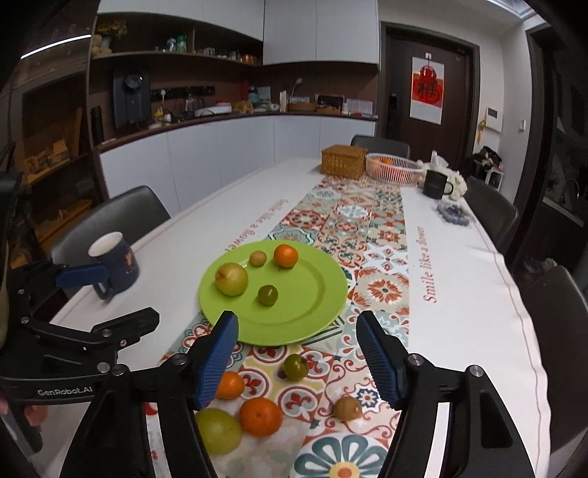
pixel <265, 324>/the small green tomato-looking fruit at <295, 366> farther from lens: Pixel <265, 324>.
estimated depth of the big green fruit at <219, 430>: 14 centimetres.
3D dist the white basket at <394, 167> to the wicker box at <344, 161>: 20 centimetres.
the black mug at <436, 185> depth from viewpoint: 69 centimetres.
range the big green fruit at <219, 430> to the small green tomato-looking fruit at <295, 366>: 11 centimetres.
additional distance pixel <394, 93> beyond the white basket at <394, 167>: 90 centimetres.
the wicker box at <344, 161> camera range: 80 centimetres.
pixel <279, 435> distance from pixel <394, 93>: 248 centimetres.
